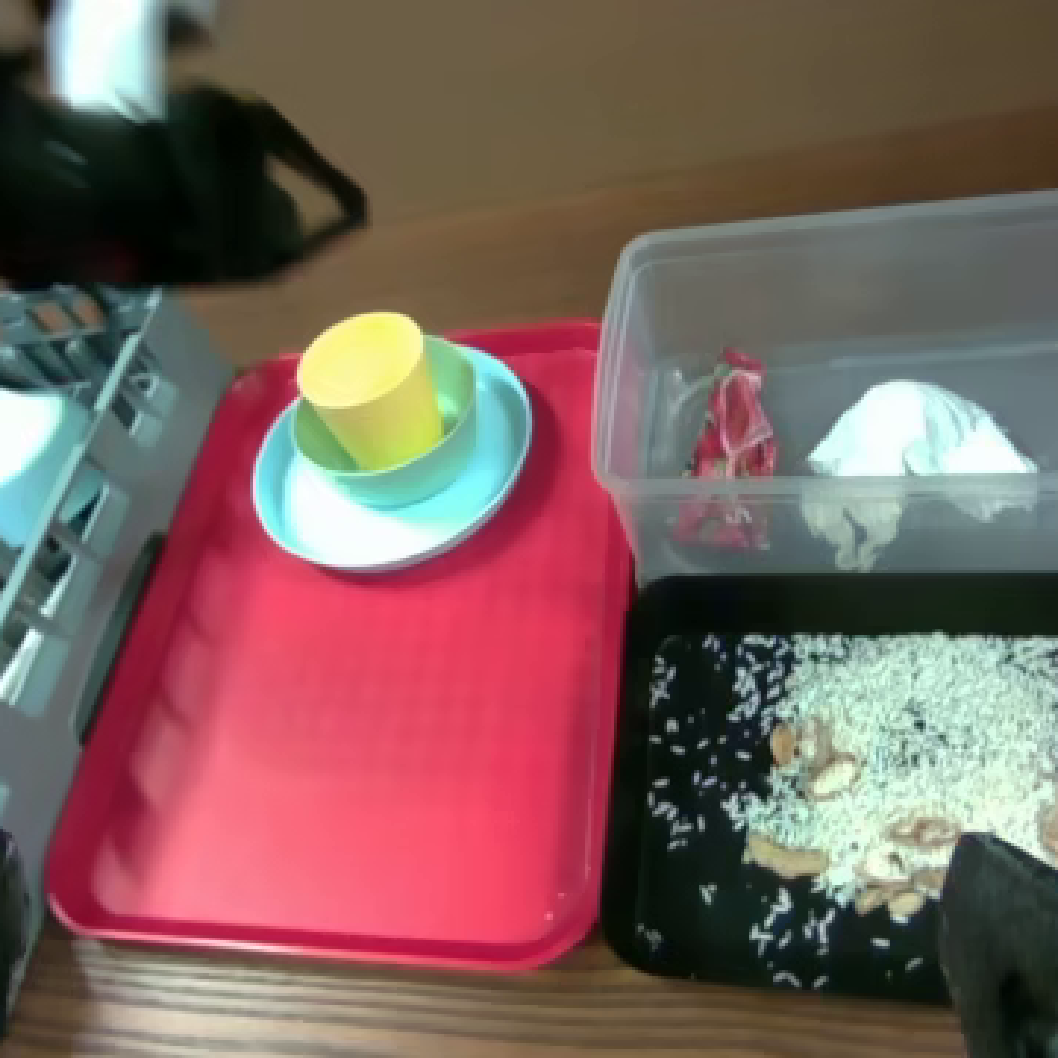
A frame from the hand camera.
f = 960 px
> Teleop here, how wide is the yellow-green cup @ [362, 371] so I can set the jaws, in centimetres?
roughly 7.0 centimetres
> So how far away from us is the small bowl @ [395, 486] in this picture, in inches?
I'd estimate 22.3 inches.
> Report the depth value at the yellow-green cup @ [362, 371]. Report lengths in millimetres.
The yellow-green cup @ [362, 371] sits about 549 millimetres away.
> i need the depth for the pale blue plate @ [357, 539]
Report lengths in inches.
Looks like 23.1 inches.
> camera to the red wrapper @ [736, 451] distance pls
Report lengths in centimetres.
About 53.1 centimetres.
